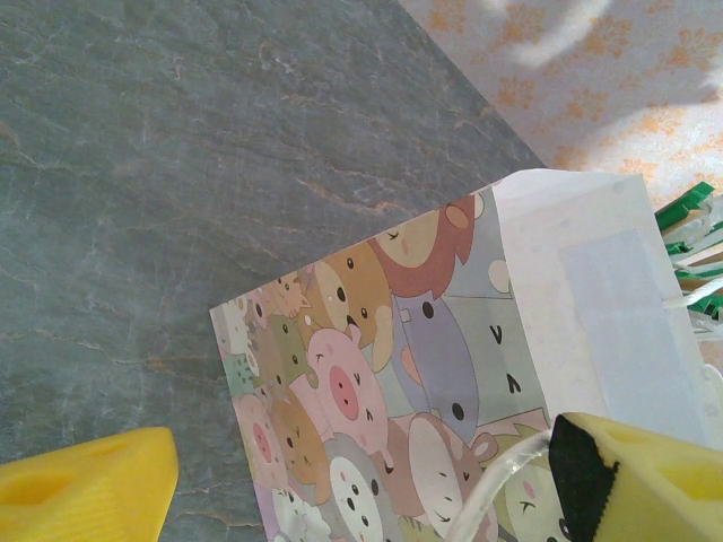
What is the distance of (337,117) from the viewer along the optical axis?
0.458 meters

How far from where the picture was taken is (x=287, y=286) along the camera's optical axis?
0.789 feet

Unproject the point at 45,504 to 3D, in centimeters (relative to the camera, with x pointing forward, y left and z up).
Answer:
(6.2, 4.3, -3.3)

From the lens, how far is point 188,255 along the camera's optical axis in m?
0.340

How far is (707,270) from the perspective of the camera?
45.7 centimetres

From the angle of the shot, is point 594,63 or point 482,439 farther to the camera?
point 594,63

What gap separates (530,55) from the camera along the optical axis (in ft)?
1.848

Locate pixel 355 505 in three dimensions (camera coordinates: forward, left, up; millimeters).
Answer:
(220, 0, -116)

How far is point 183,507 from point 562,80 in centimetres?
62.9

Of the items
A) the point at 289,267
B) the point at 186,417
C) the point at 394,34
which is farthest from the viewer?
the point at 394,34

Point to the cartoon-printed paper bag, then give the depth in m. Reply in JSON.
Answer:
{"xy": [383, 384], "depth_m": 0.186}

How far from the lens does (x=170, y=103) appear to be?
1.168ft

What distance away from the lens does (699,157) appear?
1.976 ft

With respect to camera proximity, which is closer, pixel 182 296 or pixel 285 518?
pixel 285 518

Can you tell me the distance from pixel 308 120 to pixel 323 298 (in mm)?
277

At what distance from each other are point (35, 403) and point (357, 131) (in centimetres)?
36.5

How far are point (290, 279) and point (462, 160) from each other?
0.402 m

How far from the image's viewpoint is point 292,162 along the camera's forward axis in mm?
414
